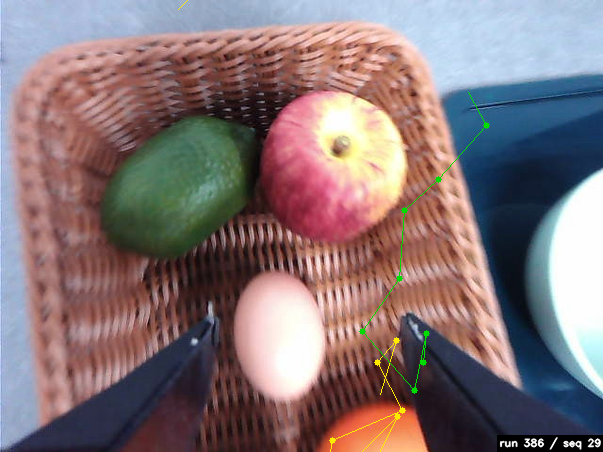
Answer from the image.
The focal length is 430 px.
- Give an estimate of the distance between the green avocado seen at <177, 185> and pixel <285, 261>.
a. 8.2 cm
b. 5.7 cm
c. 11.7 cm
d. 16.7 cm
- a
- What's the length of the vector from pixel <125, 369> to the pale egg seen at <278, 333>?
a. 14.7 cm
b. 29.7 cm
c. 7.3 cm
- c
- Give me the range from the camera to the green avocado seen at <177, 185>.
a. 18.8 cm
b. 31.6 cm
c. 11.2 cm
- a
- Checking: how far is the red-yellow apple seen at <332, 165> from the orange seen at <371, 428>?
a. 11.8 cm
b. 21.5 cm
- a
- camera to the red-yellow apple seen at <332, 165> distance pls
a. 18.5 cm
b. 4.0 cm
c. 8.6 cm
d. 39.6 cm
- a
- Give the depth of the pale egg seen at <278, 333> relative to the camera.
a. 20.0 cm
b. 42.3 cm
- a
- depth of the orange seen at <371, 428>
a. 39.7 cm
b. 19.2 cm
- b
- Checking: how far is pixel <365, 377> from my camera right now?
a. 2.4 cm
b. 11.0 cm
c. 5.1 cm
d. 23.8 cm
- d
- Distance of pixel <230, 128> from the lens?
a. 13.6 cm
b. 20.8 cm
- b
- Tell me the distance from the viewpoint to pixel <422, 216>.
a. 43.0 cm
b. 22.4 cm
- b
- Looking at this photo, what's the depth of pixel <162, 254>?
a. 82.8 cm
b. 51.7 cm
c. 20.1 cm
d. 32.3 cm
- c
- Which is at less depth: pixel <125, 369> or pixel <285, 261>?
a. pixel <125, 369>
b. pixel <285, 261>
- a
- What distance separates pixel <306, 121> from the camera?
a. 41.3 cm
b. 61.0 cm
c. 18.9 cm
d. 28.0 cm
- c
